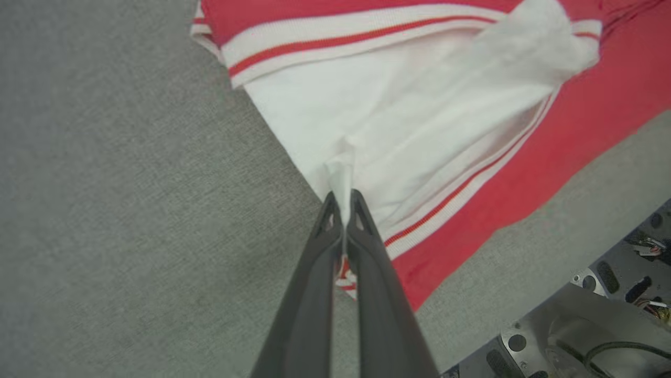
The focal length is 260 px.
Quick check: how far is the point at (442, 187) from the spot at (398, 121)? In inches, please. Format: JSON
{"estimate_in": 1.7}
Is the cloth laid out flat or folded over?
The cloth is loosely folded over on itself.
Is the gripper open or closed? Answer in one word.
Closed
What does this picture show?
A dark gripper is pinching a red and white striped piece of fabric on a grey surface, with some metal hardware and a cable at the lower right.
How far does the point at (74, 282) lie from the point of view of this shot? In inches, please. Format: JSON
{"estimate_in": 4.9}
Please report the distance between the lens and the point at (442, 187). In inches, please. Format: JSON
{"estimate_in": 5.3}
